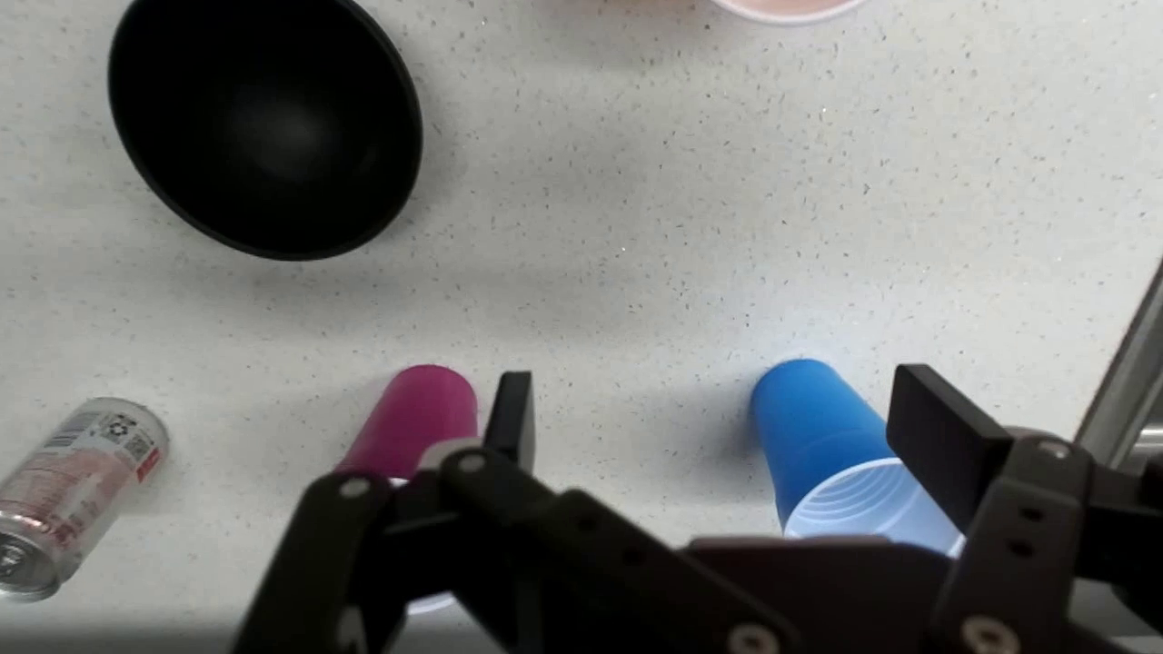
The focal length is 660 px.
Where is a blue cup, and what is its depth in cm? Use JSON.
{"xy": [808, 427], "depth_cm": 35.0}
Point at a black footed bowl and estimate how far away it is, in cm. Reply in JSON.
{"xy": [273, 126], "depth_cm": 32.0}
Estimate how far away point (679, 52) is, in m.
0.323
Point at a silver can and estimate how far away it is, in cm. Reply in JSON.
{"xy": [77, 480], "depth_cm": 35.3}
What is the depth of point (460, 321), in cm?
39.1
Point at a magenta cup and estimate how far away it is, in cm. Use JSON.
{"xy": [422, 409], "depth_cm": 35.7}
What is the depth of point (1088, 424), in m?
0.452
